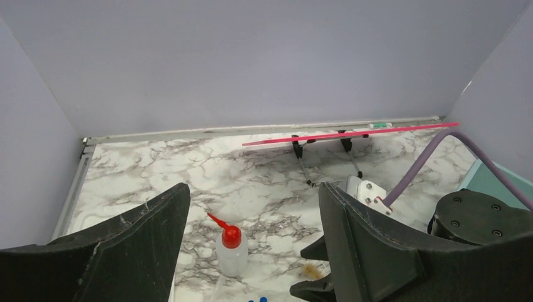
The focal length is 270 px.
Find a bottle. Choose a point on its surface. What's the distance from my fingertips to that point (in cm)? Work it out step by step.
Where the fingertips would meet: at (255, 188), depth ≈ 14.9 cm
Bottle: at (232, 240), depth ≈ 44.8 cm
Forward = object depth - fingertip depth = 44.8 - 14.9 = 29.9 cm
Right of the fingertips ≈ -5.3 cm
Down from the fingertips ≈ 12.3 cm
Total distance = sqrt(forward^2 + right^2 + down^2) = sqrt(29.9^2 + (-5.3)^2 + 12.3^2) = 32.8 cm
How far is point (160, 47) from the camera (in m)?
0.614
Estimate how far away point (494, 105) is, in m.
0.789
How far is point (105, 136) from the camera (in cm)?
77.4
